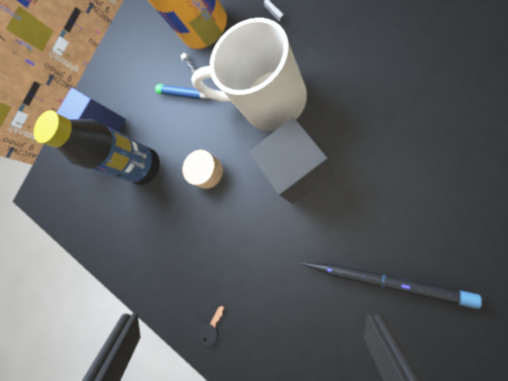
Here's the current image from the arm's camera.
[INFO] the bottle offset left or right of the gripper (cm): 15.0 left
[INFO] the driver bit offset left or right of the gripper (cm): 2.5 right
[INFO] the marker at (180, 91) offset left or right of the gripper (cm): 9.1 left
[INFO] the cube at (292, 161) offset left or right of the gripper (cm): 3.4 right
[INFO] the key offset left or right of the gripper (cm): 4.2 left
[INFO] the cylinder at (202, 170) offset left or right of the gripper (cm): 5.4 left
